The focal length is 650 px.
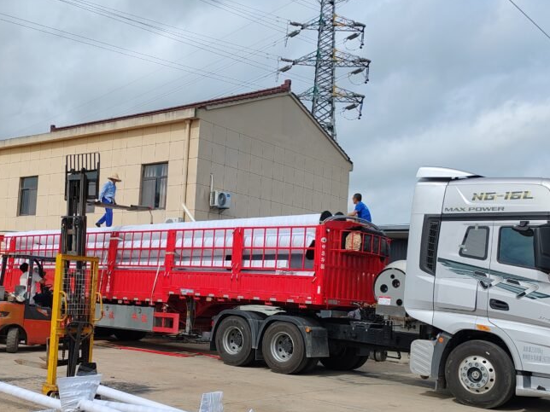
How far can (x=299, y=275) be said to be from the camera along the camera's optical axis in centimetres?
1246

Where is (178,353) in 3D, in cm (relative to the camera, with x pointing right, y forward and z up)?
(-229, 1507, -348)

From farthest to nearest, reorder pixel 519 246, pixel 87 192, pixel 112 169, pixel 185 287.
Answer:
pixel 112 169 → pixel 185 287 → pixel 519 246 → pixel 87 192

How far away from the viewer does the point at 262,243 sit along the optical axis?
13.1 meters

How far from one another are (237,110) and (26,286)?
9.34 metres

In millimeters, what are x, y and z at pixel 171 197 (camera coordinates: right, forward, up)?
(-3266, 20347, 268)

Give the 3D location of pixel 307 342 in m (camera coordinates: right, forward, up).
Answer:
(0.61, 11.98, -2.53)

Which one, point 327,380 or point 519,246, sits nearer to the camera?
point 519,246

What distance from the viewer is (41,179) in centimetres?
2423

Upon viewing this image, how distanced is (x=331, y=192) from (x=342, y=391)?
15529 mm

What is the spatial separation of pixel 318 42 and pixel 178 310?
3286cm

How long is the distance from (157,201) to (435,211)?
1208 cm

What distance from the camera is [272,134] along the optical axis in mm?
23146

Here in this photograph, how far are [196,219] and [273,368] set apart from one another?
819 cm

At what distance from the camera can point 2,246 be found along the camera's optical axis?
19.0m

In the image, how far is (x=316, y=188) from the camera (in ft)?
82.1

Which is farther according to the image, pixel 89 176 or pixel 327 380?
pixel 327 380

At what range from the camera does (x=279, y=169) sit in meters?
23.4

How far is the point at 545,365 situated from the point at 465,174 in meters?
3.26

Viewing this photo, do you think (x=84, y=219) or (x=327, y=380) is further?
(x=327, y=380)

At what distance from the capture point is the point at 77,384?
652 centimetres

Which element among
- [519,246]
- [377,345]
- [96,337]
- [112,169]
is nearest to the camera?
[519,246]

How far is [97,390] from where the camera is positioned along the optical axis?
682cm
